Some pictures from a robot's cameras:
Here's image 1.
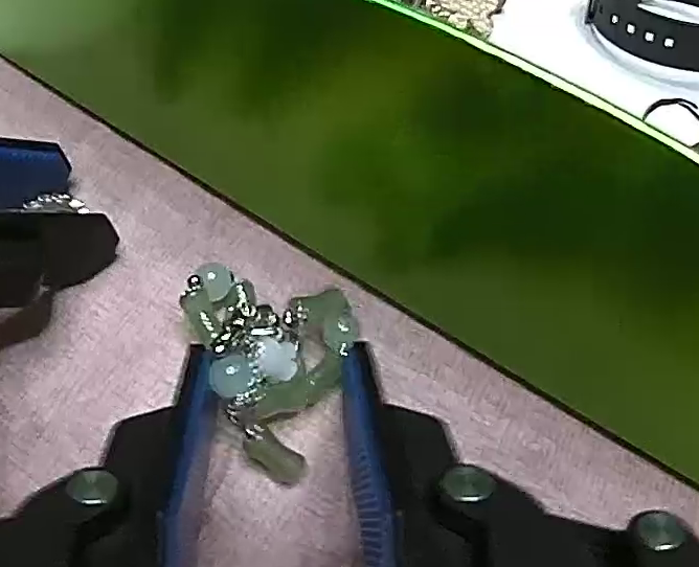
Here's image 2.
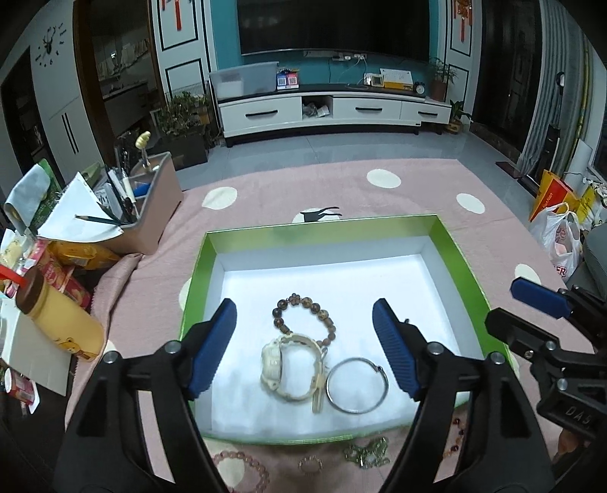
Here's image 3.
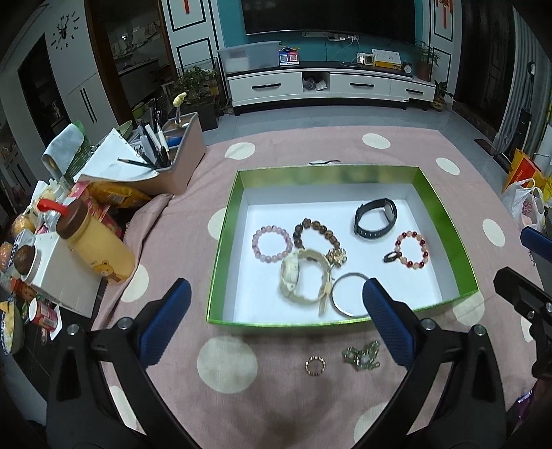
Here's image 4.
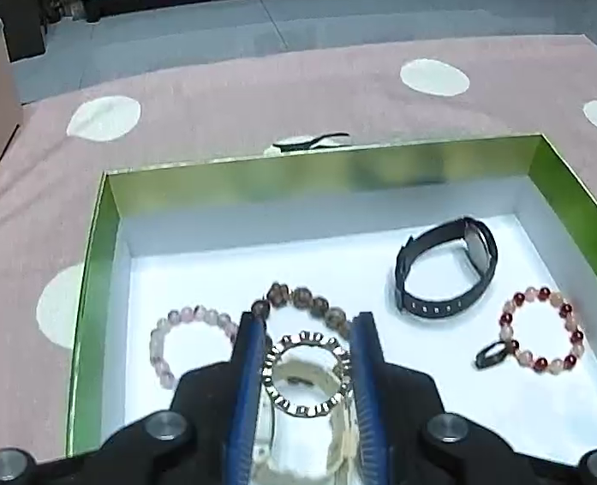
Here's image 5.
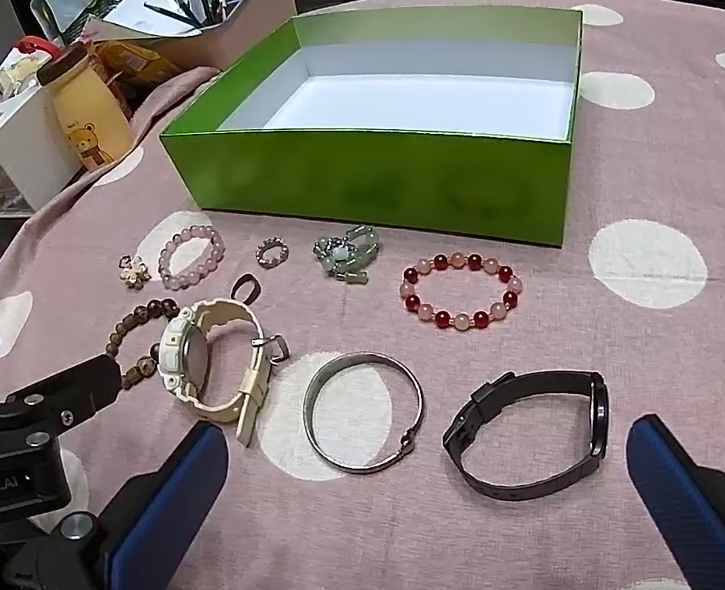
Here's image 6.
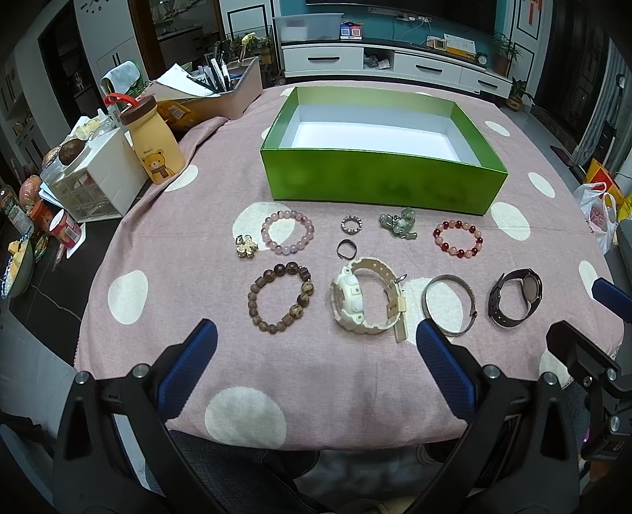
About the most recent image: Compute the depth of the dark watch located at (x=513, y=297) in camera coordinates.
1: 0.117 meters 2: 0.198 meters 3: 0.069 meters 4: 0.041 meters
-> 2: 0.198 meters
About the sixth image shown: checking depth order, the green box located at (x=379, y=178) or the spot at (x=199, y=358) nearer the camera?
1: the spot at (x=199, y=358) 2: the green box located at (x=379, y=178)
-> 1: the spot at (x=199, y=358)
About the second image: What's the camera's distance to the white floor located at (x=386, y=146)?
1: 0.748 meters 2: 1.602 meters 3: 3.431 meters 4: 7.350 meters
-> 2: 1.602 meters
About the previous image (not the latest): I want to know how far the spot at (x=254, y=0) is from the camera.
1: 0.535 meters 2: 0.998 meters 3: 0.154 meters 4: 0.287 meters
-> 1: 0.535 meters
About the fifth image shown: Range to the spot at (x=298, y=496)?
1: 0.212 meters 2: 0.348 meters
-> 1: 0.212 meters
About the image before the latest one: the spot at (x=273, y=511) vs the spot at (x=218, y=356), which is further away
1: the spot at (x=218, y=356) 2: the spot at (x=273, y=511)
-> 1: the spot at (x=218, y=356)
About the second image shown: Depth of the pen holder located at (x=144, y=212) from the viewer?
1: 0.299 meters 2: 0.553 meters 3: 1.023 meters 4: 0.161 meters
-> 1: 0.299 meters
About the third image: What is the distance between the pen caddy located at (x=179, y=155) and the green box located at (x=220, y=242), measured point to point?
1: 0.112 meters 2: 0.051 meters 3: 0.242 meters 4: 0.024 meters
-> 3: 0.242 meters
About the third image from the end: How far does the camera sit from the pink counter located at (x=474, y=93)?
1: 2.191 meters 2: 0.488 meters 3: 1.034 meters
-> 2: 0.488 meters
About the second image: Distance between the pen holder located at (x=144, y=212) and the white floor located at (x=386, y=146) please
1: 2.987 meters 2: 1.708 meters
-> 2: 1.708 meters
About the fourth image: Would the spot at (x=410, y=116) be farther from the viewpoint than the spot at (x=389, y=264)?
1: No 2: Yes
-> 2: Yes
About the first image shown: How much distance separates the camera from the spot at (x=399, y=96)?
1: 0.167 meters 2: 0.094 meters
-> 2: 0.094 meters
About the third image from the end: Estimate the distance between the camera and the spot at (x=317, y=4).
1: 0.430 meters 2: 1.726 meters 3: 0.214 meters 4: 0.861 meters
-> 2: 1.726 meters
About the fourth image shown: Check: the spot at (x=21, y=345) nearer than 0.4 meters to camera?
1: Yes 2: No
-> 1: Yes
